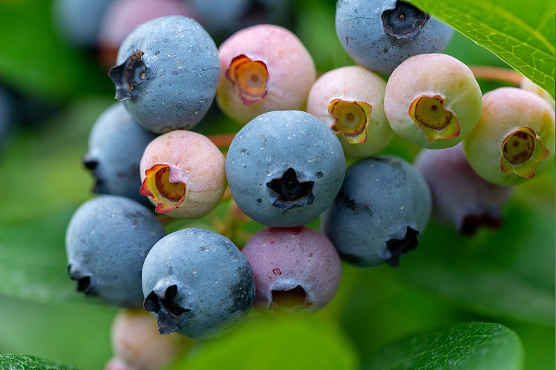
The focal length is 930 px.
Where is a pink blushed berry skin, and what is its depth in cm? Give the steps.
Position in the image: (292, 268)
Opposite edges: (242, 248), (338, 284)
Apparent size = √((338 - 242)² + (284 - 248)²) = 103 px
Real size ≈ 1.3 cm
Depth = focal length · real size / apparent size = 930 · 1.3 / 103 = 11.7 cm
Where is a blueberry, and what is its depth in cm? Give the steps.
Position in the image: (284, 167)
Opposite edges: (235, 201), (334, 134)
Apparent size = √((334 - 235)² + (201 - 134)²) = 120 px
Real size ≈ 1.5 cm
Depth = focal length · real size / apparent size = 930 · 1.5 / 120 = 11.6 cm
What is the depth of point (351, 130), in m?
0.124
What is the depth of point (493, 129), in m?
0.123
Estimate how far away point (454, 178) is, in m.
0.136
